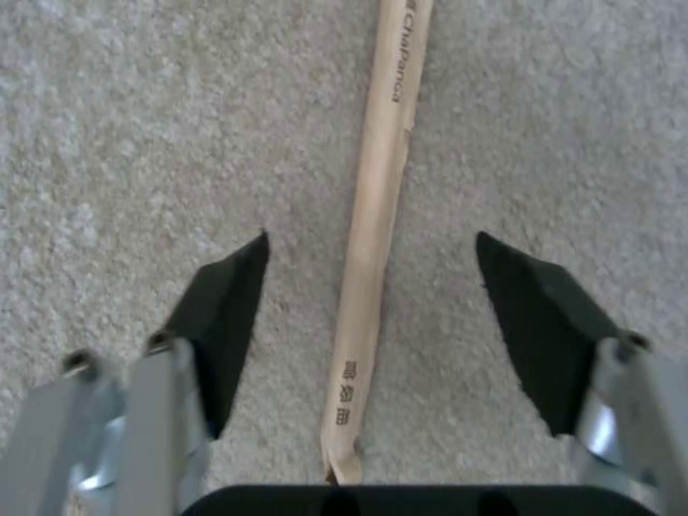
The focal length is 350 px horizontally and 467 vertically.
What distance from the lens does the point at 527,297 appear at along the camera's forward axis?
99mm

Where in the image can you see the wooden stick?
[373, 216]

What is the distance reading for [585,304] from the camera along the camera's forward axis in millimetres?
88

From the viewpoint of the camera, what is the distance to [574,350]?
82 mm

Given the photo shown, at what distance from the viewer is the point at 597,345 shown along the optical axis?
7.8 centimetres

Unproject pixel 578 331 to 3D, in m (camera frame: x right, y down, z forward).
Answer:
(0.054, 0.013, 0.081)

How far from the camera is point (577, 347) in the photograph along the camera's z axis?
81 millimetres

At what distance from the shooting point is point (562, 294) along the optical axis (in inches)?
3.56

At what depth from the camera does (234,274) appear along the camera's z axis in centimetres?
9.7

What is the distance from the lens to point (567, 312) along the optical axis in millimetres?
85
